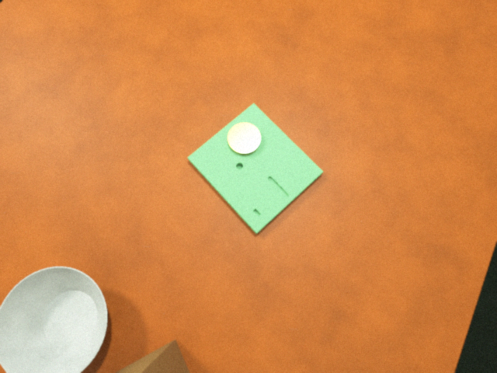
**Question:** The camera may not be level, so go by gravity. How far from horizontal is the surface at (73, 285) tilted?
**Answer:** 53 deg

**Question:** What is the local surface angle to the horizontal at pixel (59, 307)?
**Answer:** 0 deg

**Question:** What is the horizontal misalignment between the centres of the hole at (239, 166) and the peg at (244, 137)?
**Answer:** 1.4 inches

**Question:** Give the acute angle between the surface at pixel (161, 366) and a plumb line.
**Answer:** 0 deg

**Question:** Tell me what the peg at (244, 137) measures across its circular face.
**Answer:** 1.6 inches

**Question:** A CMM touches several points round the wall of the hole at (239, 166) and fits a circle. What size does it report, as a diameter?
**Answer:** 0.3 inches

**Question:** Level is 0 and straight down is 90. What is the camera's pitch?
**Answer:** 75 deg

